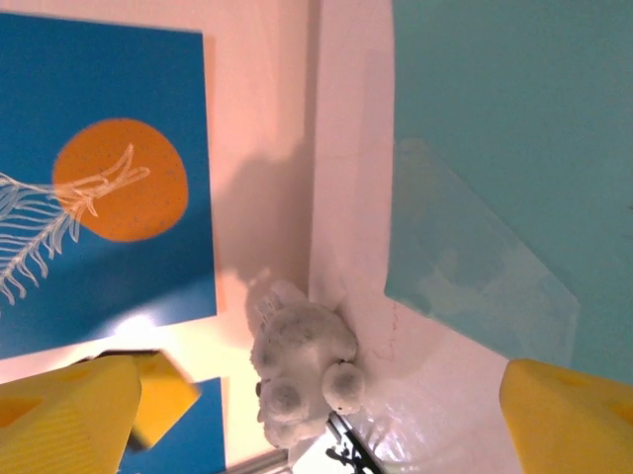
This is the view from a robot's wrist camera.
Along the camera's viewing axis, the surface at (319, 257) is 0.56 m out.
The surface at (458, 238) and the surface at (218, 21) differ in depth, and the closer of them is the surface at (458, 238).
In this image, the depth of the surface at (95, 102) is roughly 0.46 m.
The depth of the surface at (209, 222) minus the depth of the surface at (451, 250) comes out to 0.25 m.
From the look of it, the surface at (66, 306) is 0.52 m from the camera.
